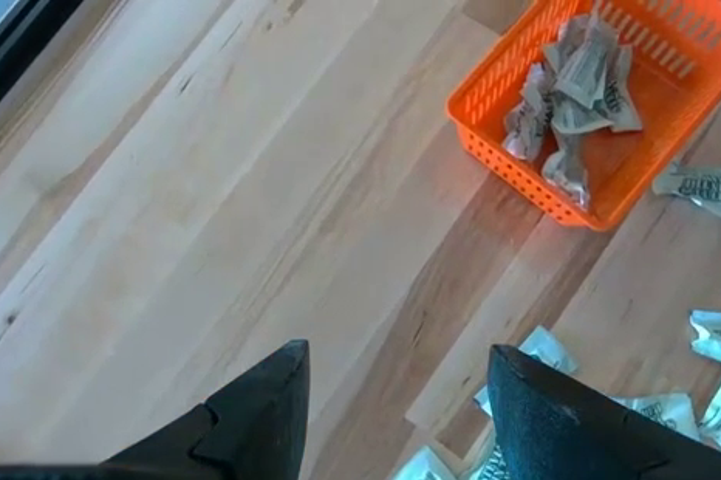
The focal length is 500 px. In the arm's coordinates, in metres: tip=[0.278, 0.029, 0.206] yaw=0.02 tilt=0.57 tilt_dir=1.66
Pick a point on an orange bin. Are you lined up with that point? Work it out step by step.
Orange bin: pixel (695, 39)
Going straight down, the gripper lands at: (392, 386)
Error right in the image ≈ 0.187 m
Error up in the image ≈ 0.205 m
Image right, in the arm's axes = (cos(yaw), sin(yaw)) = (cos(0.02), sin(0.02)) = (1.000, 0.020)
Image up, in the arm's axes = (-sin(yaw), cos(yaw)) = (-0.020, 1.000)
Move = error right * image right + error up * image up = 0.187 * (1.000, 0.020) + 0.205 * (-0.020, 1.000) = (0.183, 0.209) m
Target = tip + move = (0.278, 0.029) + (0.183, 0.209) = (0.461, 0.238) m
Distance to move = sqrt(0.183^2 + 0.209^2) = 0.278 m
Lined up (within 0.02 m)? 0.278 >= 0.02, so no
